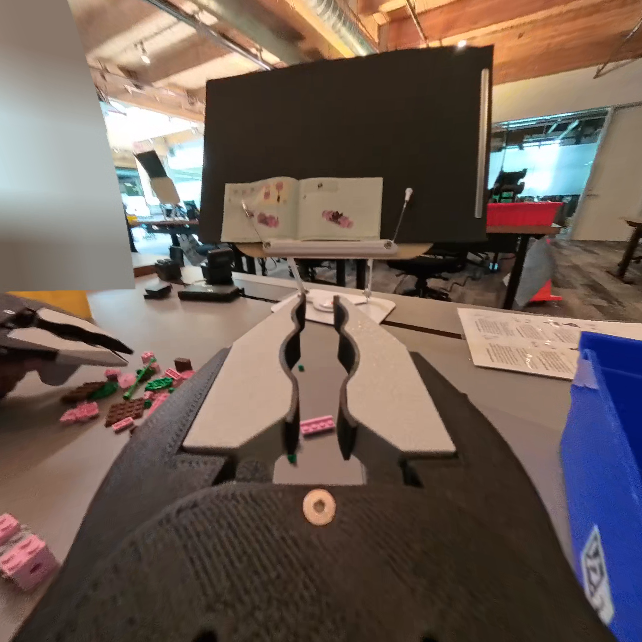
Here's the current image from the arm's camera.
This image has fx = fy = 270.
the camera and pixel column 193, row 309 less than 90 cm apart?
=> Yes.
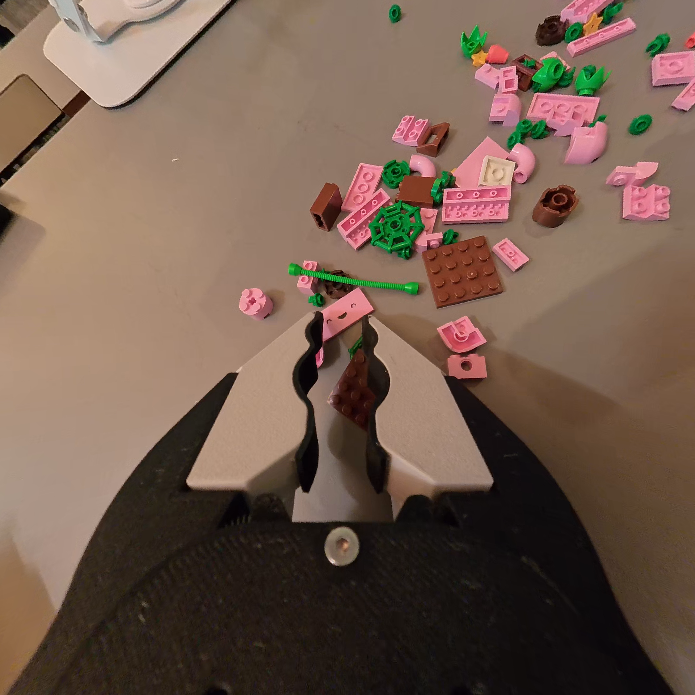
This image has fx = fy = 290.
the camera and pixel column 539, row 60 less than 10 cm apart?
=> No.
